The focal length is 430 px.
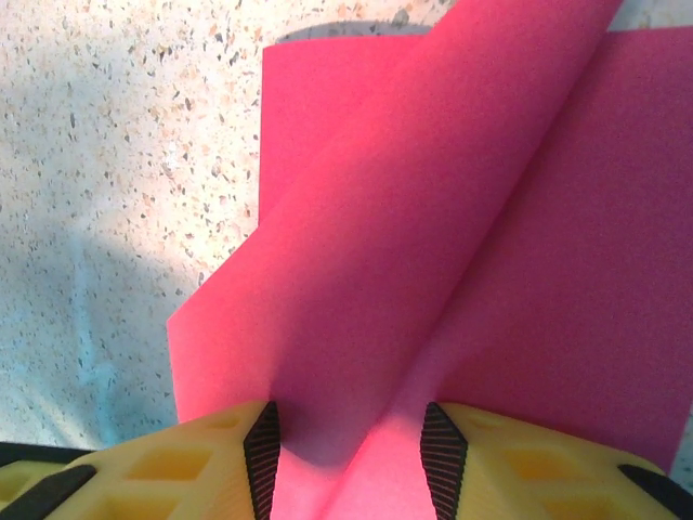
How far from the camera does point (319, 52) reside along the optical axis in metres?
0.092

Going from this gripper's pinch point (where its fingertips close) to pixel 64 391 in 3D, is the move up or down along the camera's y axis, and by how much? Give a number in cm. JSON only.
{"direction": "down", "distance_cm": 2.8}

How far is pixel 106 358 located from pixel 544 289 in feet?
0.566

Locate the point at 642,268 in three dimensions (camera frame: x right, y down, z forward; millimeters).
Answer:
(47, 1, 66)

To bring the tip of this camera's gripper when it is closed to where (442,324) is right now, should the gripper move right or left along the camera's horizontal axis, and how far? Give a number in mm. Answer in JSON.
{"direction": "right", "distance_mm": 17}

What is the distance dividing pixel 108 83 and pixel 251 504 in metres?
0.142

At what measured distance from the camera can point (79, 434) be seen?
0.205m

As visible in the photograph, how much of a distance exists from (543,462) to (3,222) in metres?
0.264

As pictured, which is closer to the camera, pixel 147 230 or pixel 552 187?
pixel 552 187

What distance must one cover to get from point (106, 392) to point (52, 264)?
2.53 inches

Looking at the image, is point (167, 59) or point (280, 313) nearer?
point (280, 313)

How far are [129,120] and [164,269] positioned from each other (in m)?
0.051

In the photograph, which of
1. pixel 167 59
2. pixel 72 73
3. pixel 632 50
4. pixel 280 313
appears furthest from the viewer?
pixel 72 73

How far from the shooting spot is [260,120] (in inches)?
4.19

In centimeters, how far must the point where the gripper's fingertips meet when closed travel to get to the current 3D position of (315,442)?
1.2

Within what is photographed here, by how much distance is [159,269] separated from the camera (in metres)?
0.143

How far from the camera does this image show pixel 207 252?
5.04 inches

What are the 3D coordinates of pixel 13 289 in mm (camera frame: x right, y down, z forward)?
(-179, 14, 225)

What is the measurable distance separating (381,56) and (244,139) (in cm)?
4.5

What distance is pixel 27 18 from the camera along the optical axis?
0.170 meters

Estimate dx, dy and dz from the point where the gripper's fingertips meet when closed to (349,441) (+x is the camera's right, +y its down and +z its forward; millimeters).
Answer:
(-1, 6, 3)

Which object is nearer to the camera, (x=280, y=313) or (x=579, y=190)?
(x=579, y=190)

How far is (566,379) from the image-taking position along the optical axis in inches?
2.96

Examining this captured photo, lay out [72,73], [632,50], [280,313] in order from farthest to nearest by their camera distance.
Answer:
[72,73], [280,313], [632,50]

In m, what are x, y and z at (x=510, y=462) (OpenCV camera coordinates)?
(0.027, 0.033, 0.070)

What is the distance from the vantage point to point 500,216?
0.076 m

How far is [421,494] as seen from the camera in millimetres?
96
